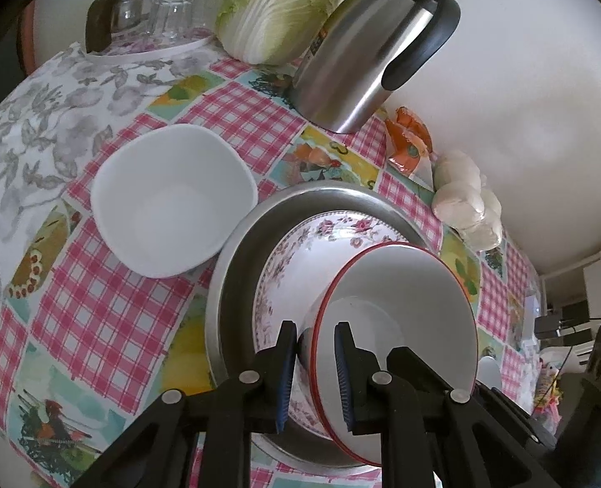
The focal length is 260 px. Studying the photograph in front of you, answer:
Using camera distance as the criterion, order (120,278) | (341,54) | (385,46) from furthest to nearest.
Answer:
(341,54)
(385,46)
(120,278)

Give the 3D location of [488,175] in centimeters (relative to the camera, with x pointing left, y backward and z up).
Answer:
(-41.4, -44.5, 16.3)

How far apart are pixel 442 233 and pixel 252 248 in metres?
0.302

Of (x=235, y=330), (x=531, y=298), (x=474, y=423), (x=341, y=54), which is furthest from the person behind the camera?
(x=531, y=298)

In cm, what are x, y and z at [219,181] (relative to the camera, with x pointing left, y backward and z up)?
(6.3, -18.9, 4.9)

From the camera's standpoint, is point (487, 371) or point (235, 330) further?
point (487, 371)

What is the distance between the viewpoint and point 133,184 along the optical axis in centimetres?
16.7

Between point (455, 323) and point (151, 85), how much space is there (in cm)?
39.9

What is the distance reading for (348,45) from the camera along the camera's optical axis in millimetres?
219

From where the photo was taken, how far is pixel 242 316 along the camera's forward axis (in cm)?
14.1

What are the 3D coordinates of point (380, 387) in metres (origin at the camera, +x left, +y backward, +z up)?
(-0.025, -0.068, -0.045)

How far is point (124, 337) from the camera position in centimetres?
15.4

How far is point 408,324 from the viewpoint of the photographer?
0.496ft

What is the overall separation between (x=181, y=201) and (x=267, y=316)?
0.416ft

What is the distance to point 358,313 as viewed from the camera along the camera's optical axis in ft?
0.500

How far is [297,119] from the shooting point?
1.017 feet

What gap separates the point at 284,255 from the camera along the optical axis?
0.174m

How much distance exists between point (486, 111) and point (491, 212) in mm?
215

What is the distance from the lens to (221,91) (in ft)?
0.901

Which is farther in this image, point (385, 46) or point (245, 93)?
point (245, 93)

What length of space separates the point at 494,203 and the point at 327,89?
12.36 inches

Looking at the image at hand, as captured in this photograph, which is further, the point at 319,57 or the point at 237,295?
the point at 319,57

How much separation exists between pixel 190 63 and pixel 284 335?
14.93 inches
